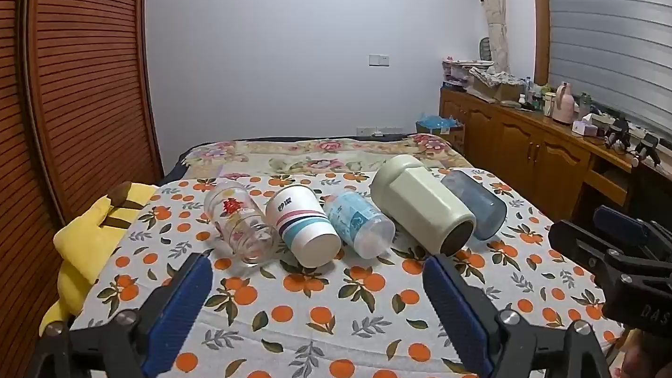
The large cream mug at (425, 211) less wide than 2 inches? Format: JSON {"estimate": false}
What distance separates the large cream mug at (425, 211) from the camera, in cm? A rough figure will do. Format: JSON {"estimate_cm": 32}
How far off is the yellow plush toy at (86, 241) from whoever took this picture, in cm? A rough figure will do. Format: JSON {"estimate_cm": 41}
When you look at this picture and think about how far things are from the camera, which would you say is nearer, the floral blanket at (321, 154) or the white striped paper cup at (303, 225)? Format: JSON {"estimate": "white striped paper cup"}
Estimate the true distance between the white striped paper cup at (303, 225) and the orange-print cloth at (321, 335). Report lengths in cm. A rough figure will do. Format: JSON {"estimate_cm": 12}
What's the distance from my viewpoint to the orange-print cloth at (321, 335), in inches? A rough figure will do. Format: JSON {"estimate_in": 9}
